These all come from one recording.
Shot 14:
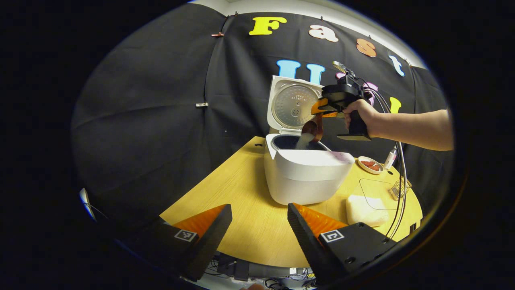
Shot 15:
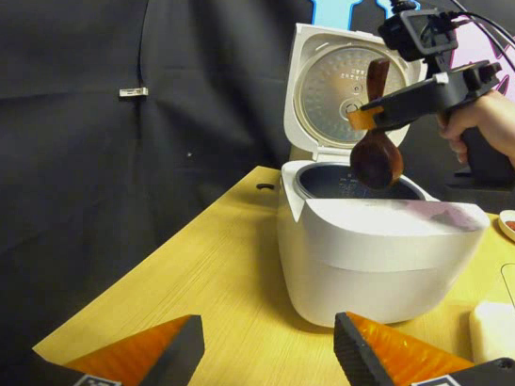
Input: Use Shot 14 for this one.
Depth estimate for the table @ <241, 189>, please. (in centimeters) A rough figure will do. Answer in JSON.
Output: {"result_cm": 41}
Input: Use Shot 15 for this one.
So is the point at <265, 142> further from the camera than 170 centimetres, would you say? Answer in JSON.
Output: {"result": false}
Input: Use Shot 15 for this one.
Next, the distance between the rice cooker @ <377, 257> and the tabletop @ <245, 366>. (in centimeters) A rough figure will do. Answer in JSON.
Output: {"result_cm": 20}
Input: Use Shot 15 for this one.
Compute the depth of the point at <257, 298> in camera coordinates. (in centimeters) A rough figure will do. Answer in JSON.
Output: {"result_cm": 41}
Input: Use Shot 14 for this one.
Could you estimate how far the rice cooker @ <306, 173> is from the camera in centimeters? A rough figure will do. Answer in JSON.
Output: {"result_cm": 28}
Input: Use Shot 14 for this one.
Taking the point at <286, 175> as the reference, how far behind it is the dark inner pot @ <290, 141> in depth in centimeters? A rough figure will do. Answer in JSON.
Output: {"result_cm": 25}
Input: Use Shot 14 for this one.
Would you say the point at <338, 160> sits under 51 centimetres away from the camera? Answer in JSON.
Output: {"result": true}
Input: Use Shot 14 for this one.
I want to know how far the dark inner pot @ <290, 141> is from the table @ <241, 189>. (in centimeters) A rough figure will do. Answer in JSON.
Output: {"result_cm": 29}
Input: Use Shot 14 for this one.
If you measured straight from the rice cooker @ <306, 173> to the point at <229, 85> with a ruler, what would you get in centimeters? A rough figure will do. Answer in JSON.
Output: {"result_cm": 86}
